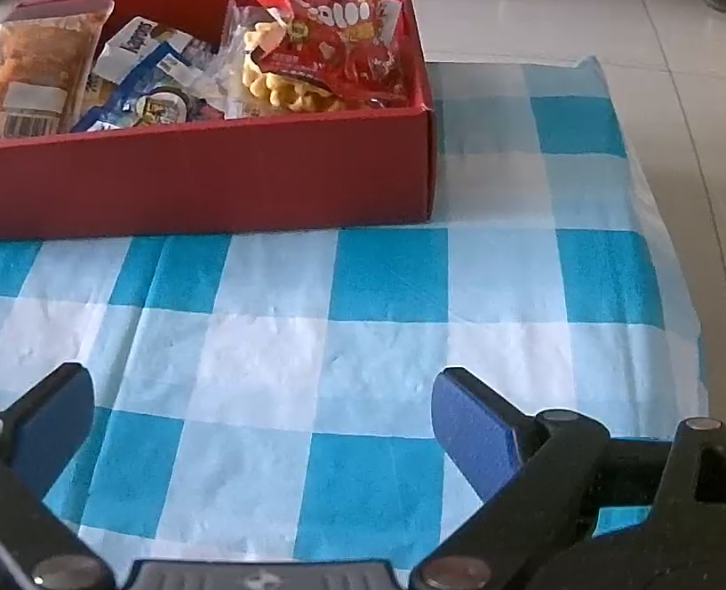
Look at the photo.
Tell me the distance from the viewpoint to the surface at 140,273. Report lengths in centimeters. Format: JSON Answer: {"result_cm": 33}
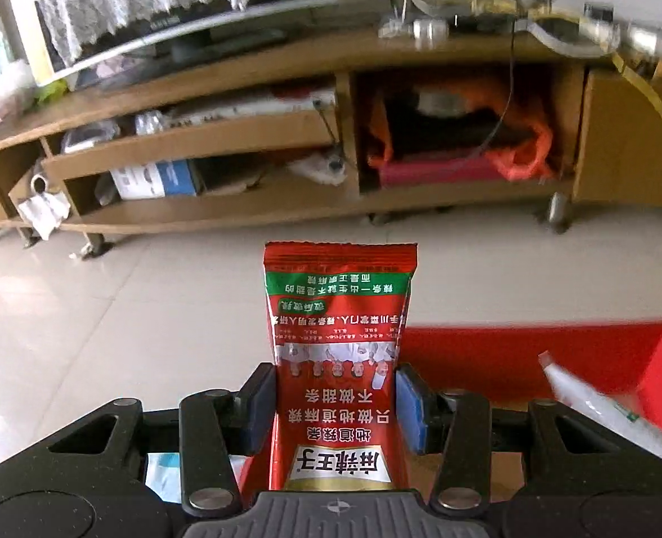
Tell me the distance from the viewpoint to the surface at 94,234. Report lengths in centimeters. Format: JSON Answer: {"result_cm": 98}
